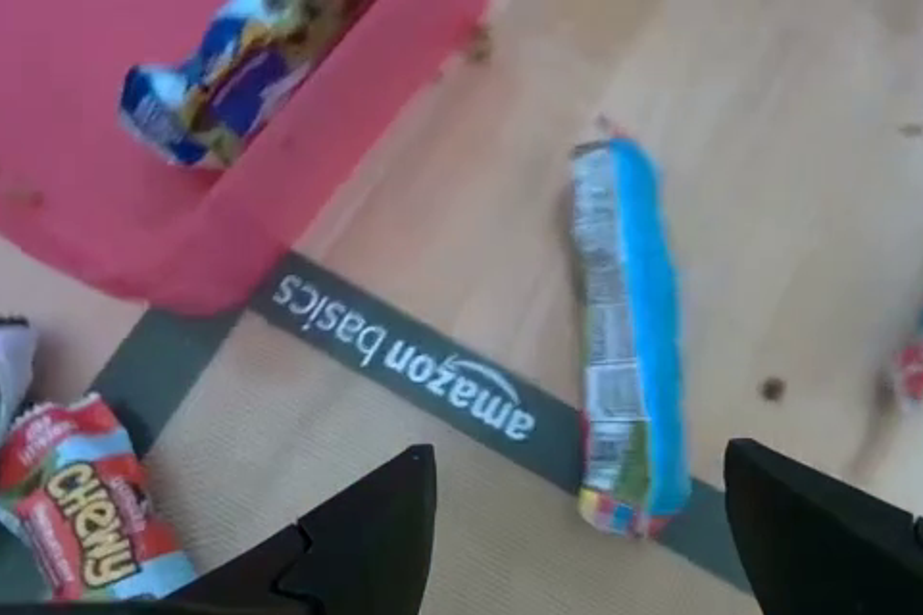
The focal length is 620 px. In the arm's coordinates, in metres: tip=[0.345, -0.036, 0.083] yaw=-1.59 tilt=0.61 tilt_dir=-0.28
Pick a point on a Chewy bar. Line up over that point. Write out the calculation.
Chewy bar: at (85, 510)
Going straight down, the gripper lands at: (500, 480)
Gap right in the picture ~ -0.110 m
Gap up in the picture ~ -0.010 m
Picture right, in the arm's axes = (cos(yaw), sin(yaw)) = (cos(-1.59), sin(-1.59)) = (-0.019, -1.000)
Picture up, in the arm's axes = (-sin(yaw), cos(yaw)) = (1.000, -0.019)
Move = gap right * picture right + gap up * picture up = -0.110 * (-0.019, -1.000) + (-0.010) * (1.000, -0.019) = (-0.008, 0.110) m
New position = tip + move = (0.345, -0.036) + (-0.008, 0.110) = (0.337, 0.074) m
Distance to move = sqrt((-0.008)**2 + 0.110**2) = 0.110 m
Lined up before moving (within 0.02 m)? 0.110 >= 0.02, so no
